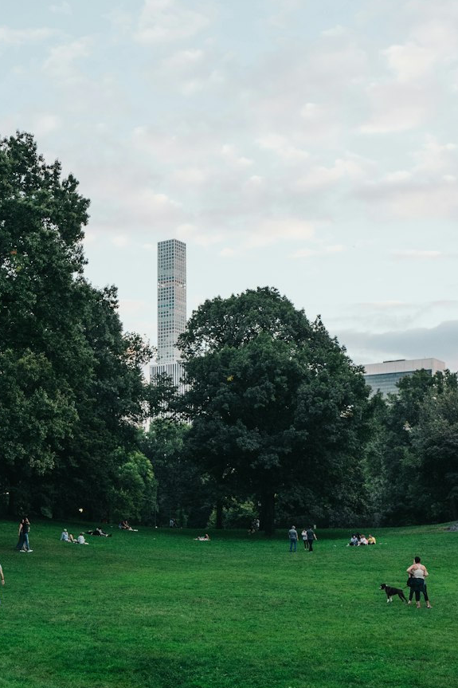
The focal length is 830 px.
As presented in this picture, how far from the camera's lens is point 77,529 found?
68755 millimetres

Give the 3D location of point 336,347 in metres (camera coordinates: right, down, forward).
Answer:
(10.20, 0.24, 80.09)

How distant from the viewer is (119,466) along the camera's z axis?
80.3 m

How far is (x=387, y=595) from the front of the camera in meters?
29.3

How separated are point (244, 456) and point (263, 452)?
2.59m

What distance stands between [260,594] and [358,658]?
11372 millimetres

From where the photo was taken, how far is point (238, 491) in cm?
6970

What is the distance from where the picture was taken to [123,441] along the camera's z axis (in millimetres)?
75540

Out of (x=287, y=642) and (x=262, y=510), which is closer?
(x=287, y=642)

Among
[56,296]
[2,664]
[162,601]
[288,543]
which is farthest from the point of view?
[288,543]

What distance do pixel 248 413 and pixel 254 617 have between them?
145ft

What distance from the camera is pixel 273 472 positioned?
6725 centimetres

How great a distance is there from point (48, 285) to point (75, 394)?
19.9 meters

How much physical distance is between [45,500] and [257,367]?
23.2 metres

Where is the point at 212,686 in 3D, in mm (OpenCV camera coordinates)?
(-362, 6805, 17035)

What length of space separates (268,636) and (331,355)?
49.9m

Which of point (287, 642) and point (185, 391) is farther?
point (185, 391)

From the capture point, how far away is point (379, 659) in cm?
1920

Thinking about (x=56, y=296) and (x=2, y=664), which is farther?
(x=56, y=296)

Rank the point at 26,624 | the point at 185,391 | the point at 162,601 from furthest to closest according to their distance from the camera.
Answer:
the point at 185,391 → the point at 162,601 → the point at 26,624

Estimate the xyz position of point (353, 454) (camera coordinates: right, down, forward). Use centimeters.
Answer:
(996, 881, 6848)

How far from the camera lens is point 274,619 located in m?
24.4

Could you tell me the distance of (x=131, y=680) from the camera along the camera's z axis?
57.1ft
